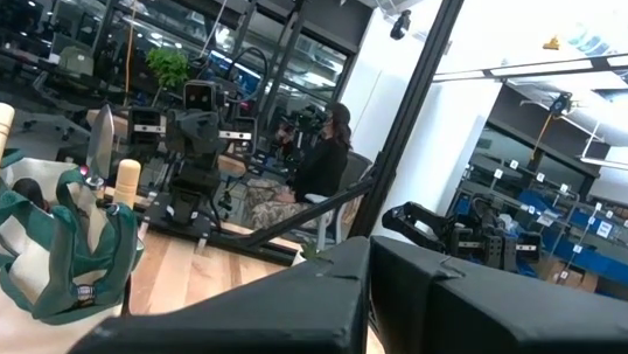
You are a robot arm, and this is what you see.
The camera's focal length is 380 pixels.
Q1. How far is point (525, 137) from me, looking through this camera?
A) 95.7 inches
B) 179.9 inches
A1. B

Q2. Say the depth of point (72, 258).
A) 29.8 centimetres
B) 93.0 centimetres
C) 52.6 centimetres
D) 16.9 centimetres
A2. A

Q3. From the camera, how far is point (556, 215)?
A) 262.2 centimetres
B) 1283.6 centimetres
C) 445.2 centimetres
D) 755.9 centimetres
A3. C

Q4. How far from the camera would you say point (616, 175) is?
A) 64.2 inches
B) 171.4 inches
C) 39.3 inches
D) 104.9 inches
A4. B

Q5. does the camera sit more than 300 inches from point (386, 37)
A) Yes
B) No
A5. B

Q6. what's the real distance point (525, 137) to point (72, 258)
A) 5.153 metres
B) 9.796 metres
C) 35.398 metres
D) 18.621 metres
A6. A

